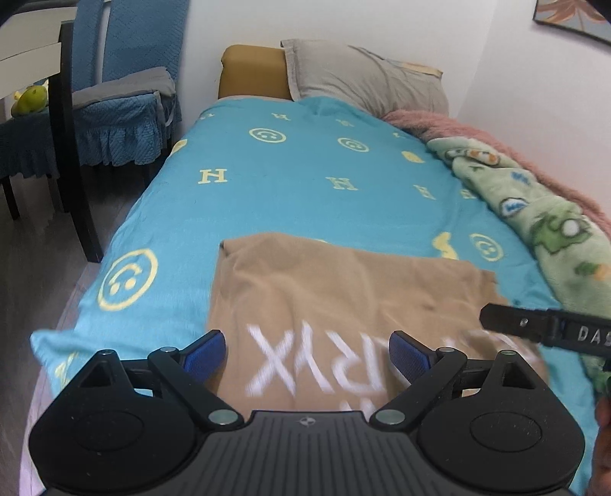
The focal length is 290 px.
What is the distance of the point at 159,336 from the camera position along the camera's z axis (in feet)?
0.654

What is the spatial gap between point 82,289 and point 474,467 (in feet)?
2.892

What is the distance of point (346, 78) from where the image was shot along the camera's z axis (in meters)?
0.802

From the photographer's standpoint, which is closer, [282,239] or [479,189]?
[282,239]

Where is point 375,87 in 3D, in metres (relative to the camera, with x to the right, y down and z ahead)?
(0.237, -0.627, 0.834)

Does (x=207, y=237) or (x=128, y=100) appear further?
(x=128, y=100)

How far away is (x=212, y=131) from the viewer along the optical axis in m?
0.532

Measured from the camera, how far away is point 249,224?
32.6cm

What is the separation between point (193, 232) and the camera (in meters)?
0.298

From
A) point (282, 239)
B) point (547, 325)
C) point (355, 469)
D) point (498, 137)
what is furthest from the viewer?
point (498, 137)

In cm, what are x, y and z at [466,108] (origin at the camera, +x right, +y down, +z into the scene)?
(76.6, -76.4, 106.5)

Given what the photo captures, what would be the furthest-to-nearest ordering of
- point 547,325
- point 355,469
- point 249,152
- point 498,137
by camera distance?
point 498,137 > point 249,152 > point 547,325 > point 355,469

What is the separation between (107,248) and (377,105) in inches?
40.05

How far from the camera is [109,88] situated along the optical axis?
0.630 m

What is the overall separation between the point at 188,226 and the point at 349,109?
2.318 feet

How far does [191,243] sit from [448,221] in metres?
0.415

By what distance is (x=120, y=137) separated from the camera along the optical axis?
665 millimetres

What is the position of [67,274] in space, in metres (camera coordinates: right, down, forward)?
(-0.721, 0.022, 0.629)

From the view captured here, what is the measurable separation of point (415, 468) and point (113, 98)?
0.968 m

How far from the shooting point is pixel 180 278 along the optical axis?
249mm

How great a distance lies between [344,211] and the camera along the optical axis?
1.298 ft

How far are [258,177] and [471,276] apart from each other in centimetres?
32.2

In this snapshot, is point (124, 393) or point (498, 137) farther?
point (498, 137)
